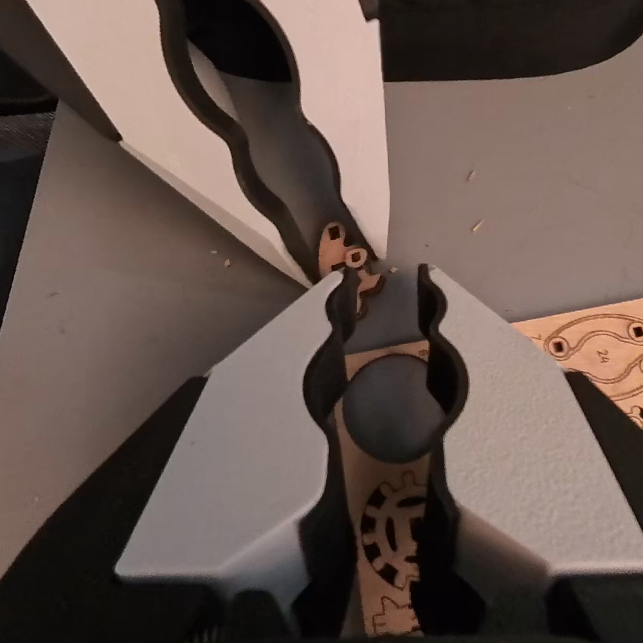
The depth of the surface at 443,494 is 3 in.
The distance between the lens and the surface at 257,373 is 4 in.
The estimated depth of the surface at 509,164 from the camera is 7 in.
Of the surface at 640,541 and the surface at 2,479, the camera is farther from the surface at 2,479.
